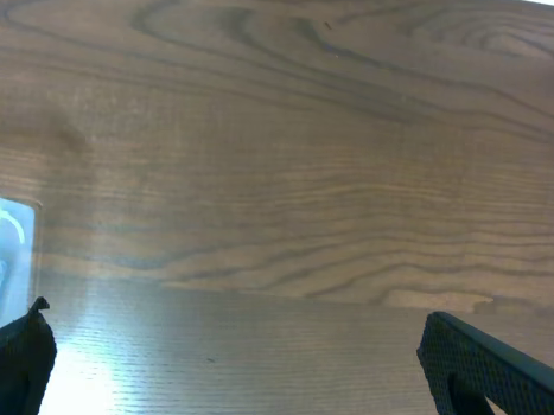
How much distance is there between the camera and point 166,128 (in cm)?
37.1

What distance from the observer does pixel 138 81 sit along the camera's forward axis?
36.8 cm

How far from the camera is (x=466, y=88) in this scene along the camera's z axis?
443 mm

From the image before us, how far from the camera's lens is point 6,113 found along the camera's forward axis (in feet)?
1.113

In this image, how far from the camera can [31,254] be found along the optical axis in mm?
337

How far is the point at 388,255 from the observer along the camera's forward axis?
41.3 centimetres

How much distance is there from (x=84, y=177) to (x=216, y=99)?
151 millimetres

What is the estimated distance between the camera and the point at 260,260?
1.259 ft

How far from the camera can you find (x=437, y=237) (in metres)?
0.425

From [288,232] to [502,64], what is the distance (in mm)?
308

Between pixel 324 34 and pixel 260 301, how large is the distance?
285mm

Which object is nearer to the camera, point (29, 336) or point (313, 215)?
point (29, 336)

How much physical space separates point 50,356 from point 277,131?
330 millimetres

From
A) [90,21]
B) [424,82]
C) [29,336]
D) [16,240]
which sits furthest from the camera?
[424,82]

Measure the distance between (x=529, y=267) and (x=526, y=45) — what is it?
0.248 m

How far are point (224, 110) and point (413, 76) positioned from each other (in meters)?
0.209

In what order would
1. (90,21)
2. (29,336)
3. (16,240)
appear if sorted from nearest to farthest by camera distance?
(29,336) < (16,240) < (90,21)

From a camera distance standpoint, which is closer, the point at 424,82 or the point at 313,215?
the point at 313,215

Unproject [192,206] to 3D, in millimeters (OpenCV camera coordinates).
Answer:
(-83, -1, 373)

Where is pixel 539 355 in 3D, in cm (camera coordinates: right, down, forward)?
(27.6, 15.7, 44.1)

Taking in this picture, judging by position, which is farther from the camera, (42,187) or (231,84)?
(231,84)

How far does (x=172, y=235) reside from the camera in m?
0.367

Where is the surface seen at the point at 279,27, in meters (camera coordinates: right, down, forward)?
(0.002, -0.188, 0.402)
